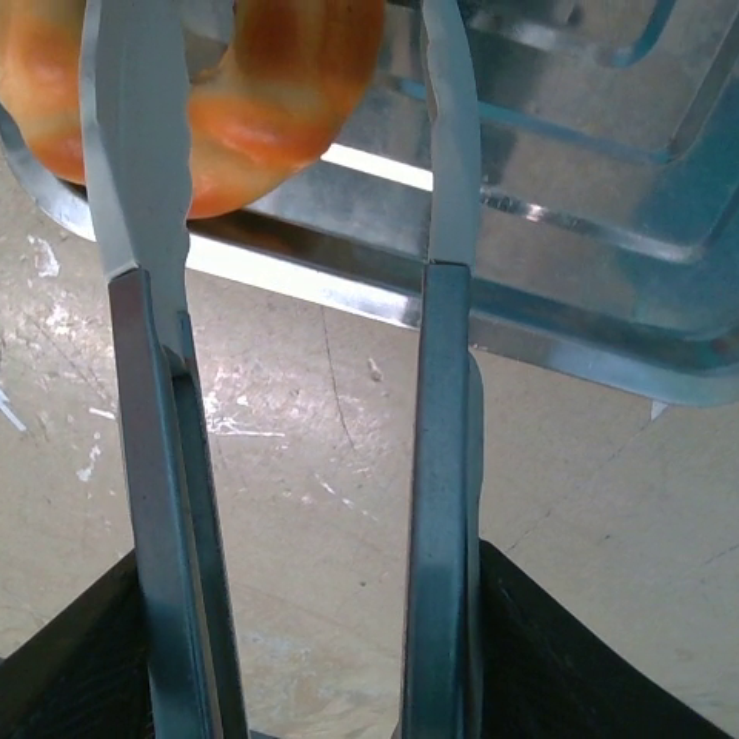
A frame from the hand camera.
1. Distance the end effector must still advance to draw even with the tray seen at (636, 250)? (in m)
roughly 0.111 m
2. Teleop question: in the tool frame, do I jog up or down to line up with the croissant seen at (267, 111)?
up
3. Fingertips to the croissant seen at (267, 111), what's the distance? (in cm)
roughly 11.2 cm
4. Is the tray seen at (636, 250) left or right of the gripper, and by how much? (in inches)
right by 3.9 in
